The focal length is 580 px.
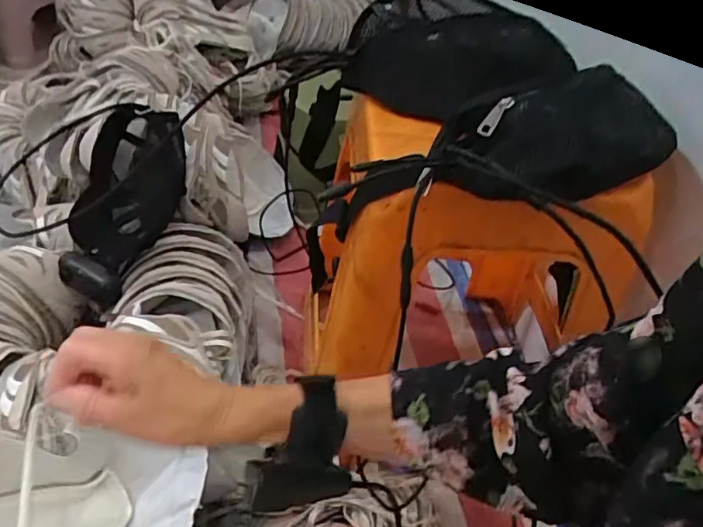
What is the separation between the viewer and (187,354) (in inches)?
27.86

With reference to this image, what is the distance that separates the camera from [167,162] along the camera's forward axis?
82.4 cm

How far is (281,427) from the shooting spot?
366mm

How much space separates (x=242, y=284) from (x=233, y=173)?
0.547 feet

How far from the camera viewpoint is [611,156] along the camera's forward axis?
0.53m

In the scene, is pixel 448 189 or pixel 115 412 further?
pixel 448 189

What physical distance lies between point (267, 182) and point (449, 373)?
78.6cm

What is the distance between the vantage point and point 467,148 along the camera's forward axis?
491 mm

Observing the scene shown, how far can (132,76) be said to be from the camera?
93.1cm

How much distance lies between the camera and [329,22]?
1854 millimetres

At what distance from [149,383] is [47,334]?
1.836ft

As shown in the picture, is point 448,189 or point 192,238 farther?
point 192,238

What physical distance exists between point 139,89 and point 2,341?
440 mm

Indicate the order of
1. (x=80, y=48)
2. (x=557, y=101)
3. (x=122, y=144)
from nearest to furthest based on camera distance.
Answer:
(x=557, y=101), (x=122, y=144), (x=80, y=48)

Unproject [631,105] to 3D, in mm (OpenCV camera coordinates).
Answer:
(267, -150, 552)

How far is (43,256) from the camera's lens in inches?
31.64

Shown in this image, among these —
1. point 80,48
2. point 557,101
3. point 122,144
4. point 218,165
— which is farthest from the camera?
point 80,48

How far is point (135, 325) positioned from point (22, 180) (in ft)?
1.58

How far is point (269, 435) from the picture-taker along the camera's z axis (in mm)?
367

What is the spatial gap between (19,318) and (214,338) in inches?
10.91

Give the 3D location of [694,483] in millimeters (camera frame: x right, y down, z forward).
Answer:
(135, 87, 228)

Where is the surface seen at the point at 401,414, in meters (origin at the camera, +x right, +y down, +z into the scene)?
(0.032, 0.098, 0.376)
